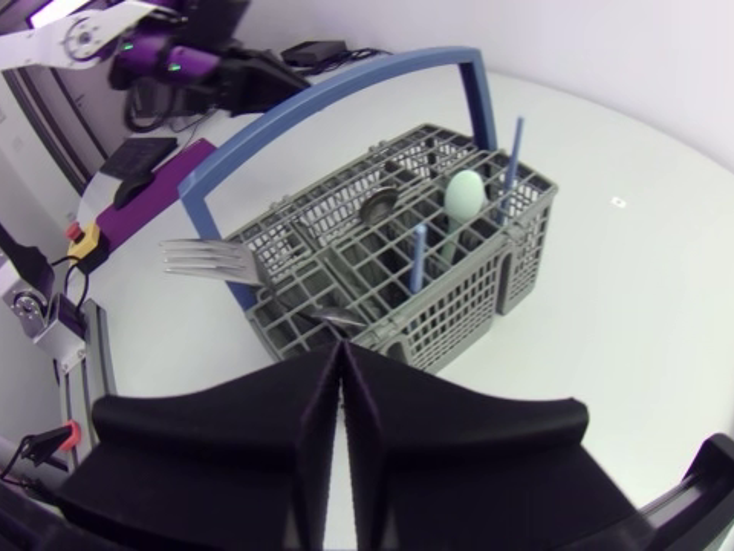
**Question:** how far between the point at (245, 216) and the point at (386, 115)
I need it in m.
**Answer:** Around 0.314 metres, point to point.

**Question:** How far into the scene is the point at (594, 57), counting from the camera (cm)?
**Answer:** Estimated at 43.3 centimetres.

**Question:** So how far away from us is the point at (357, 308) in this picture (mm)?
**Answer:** 181 millimetres, roughly.

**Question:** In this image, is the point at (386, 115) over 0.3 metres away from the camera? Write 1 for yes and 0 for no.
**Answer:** 1

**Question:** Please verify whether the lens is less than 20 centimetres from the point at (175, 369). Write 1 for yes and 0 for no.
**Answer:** 0

